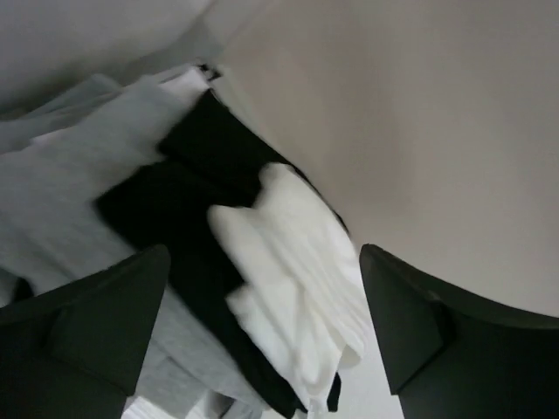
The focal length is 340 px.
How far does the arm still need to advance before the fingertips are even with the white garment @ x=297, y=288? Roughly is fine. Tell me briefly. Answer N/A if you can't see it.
29mm along the approach axis.
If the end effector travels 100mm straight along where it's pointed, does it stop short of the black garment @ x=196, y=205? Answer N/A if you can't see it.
no
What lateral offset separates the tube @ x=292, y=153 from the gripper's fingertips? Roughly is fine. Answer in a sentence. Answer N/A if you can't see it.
N/A
